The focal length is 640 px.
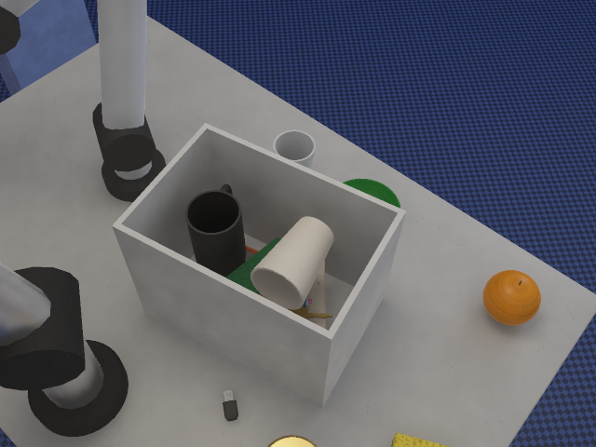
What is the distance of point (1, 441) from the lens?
5.237ft

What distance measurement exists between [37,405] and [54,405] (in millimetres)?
22

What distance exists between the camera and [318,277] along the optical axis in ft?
2.938

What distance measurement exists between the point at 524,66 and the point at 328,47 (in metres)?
0.763

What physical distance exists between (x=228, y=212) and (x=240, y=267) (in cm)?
7.9

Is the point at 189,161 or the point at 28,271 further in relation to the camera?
the point at 189,161

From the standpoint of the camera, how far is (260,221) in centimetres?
97.4

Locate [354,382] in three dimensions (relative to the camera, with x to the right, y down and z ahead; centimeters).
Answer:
(7.9, 22.2, 88.9)

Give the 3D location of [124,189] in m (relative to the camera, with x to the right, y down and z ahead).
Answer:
(-0.284, -0.055, 1.038)

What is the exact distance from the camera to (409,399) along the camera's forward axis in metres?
0.876

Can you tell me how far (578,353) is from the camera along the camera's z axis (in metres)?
1.763

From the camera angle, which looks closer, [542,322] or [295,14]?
[542,322]

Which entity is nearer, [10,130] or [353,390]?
[353,390]

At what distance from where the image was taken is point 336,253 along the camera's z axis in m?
0.931

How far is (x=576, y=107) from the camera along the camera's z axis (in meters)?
2.328

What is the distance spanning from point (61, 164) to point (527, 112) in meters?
1.756

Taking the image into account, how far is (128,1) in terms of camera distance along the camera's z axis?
79.5cm
